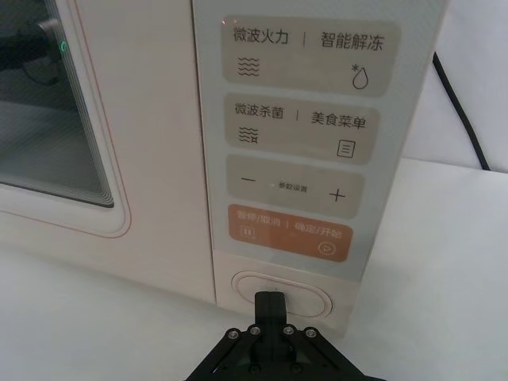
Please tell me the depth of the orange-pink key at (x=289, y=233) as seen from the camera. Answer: About 148 mm.
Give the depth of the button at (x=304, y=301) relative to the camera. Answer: About 171 mm.
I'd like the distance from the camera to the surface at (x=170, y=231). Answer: About 175 mm.
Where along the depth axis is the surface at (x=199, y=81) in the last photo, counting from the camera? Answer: About 121 mm.
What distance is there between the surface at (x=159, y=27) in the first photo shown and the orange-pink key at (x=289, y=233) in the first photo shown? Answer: About 101 mm.
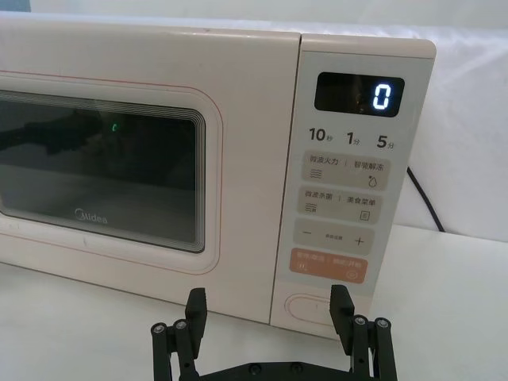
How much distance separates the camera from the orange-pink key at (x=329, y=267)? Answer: About 246 mm.
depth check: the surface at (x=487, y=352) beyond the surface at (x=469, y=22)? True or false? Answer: False.
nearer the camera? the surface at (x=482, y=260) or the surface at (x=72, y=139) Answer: The surface at (x=72, y=139).
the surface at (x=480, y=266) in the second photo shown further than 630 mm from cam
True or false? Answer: False.
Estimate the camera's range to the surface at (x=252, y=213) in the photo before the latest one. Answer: About 149 mm.
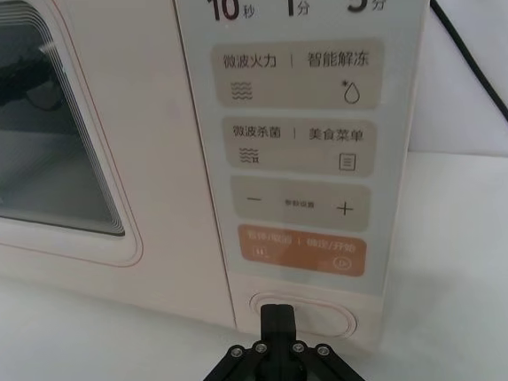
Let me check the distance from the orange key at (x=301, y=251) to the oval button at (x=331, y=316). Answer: About 44 mm.
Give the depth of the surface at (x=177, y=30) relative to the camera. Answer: About 124 mm.
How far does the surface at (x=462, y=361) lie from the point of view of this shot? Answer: About 196 mm.
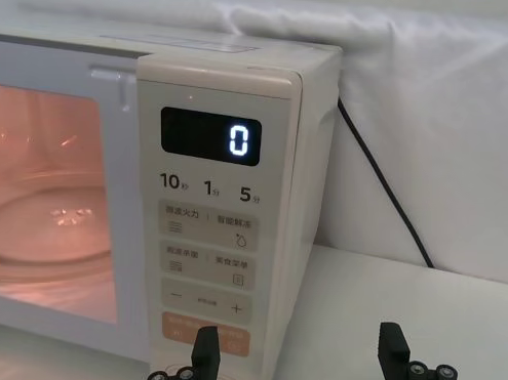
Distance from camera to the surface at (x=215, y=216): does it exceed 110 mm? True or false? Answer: True.
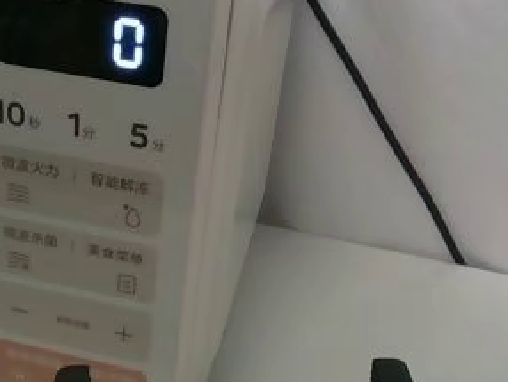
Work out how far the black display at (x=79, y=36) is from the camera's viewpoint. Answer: About 198 mm.
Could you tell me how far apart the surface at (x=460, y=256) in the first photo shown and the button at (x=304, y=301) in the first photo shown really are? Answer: About 172 mm.
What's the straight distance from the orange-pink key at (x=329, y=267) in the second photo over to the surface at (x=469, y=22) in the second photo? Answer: About 499 mm.
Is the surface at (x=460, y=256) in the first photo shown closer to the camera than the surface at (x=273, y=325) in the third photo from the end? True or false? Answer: False.
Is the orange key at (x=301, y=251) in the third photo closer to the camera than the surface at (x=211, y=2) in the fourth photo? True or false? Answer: True.
